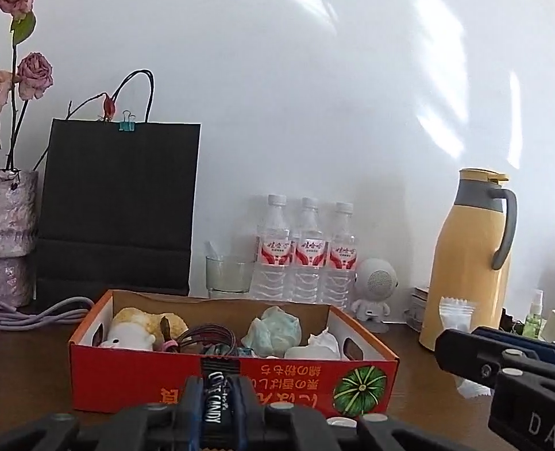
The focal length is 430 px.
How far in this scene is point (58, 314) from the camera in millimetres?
593

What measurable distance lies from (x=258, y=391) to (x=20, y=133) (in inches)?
25.63

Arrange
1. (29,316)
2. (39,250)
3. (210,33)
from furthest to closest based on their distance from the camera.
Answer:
(210,33)
(39,250)
(29,316)

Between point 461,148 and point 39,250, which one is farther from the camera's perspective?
point 461,148

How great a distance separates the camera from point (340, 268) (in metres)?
0.768

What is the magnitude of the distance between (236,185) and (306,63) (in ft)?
0.901

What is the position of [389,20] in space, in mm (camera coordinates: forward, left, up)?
(813, -244, 432)

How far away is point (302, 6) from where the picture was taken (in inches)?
30.61

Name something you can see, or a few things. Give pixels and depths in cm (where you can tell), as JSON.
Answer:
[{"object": "red box", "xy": [278, 385], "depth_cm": 38.6}, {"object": "black candy stick", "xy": [219, 403]}]

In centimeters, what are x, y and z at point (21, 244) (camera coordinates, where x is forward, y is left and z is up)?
(62.1, 42.0, -2.2)

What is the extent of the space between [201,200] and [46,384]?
448 mm

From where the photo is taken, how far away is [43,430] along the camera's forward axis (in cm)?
7.4

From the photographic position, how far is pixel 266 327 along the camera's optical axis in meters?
0.557

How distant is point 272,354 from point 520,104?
83.2cm

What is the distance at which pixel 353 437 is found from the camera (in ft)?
0.285

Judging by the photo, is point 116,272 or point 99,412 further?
point 116,272

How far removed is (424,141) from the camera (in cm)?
84.5

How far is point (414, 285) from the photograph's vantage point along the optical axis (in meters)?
0.864
